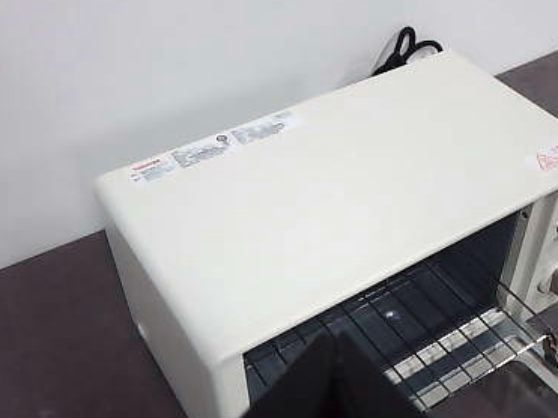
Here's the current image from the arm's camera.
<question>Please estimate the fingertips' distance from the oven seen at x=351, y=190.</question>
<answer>Looks like 395 mm.</answer>
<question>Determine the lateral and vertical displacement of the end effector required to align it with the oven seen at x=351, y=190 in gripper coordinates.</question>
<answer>It's 13 mm right and 89 mm down.</answer>
